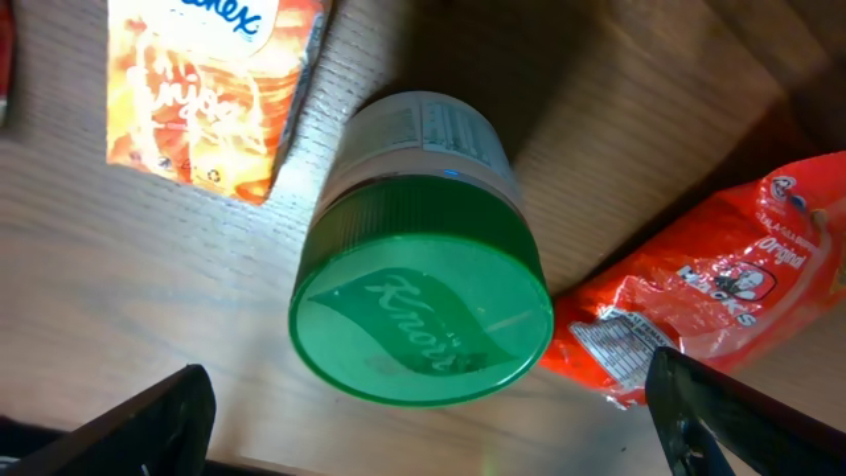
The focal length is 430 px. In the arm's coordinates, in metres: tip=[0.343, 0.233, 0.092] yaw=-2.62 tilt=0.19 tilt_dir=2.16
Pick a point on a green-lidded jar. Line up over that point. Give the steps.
Green-lidded jar: pixel (421, 321)
Where the gripper would land: (417, 340)
Gap right in the picture ≈ 0.000 m
Gap up in the picture ≈ 0.006 m
Picture right, in the arm's axes = (cos(yaw), sin(yaw)) = (cos(-2.62), sin(-2.62)) = (-0.867, -0.498)
Picture up, in the arm's axes = (-sin(yaw), cos(yaw)) = (0.498, -0.867)
Move = gap right × picture right + gap up × picture up = 0.000 × (-0.867, -0.498) + 0.006 × (0.498, -0.867) = (0.003, -0.005) m
Target = tip + move = (0.343, 0.233) + (0.003, -0.005) = (0.346, 0.228) m
Length of the move = √(0.003² + (-0.005)²) = 0.006 m
Already lined up (within 0.02 m)? 0.006 < 0.02, so yes
